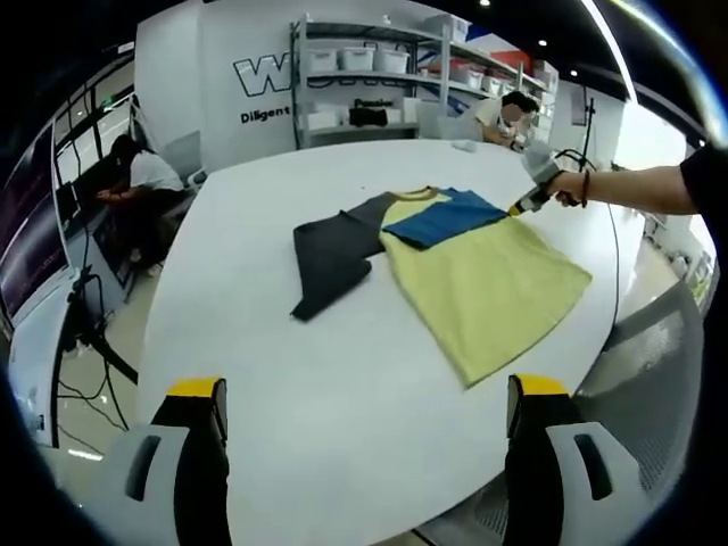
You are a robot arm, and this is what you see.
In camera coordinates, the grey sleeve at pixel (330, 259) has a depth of 35.0 centimetres.
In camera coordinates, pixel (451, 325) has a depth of 26.4 centimetres.
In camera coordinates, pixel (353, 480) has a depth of 14.5 centimetres.
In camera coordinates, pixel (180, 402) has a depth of 6.4 centimetres.
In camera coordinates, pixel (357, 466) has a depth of 15.4 centimetres.
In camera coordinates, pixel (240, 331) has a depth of 25.7 centimetres.
